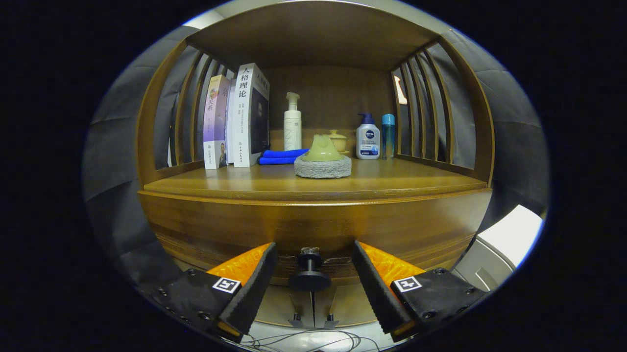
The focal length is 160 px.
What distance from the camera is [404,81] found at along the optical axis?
1.091ft

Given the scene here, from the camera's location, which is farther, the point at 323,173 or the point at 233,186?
the point at 323,173

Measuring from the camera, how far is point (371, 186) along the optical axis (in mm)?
154

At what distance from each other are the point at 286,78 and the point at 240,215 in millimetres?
505

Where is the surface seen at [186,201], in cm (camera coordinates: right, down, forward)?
(-14.3, 2.3, 13.2)

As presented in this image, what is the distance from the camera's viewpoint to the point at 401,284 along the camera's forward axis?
6.2 centimetres

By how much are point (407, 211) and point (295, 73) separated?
0.55 meters

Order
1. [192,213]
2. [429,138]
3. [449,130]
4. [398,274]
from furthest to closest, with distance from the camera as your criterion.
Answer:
[429,138]
[449,130]
[192,213]
[398,274]

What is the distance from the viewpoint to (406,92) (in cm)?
34.2

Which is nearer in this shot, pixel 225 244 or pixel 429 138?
pixel 225 244

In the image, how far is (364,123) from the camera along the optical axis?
381 millimetres

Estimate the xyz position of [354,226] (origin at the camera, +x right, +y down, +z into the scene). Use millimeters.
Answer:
(34, 46, 140)

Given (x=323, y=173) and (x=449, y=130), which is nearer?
(x=323, y=173)

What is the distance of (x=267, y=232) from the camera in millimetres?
139

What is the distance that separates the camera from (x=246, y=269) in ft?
0.30

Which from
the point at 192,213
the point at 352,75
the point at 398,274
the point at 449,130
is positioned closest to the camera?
the point at 398,274

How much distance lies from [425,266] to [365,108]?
0.50 metres

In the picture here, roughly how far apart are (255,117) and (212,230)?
286 mm

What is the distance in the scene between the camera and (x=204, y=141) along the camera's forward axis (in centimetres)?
25.9

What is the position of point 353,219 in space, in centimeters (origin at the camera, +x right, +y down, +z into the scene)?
(3.2, 3.8, 13.8)

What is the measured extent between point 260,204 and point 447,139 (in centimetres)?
34.9

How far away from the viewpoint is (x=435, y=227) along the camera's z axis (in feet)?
0.48

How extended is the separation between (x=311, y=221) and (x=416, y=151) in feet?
1.26
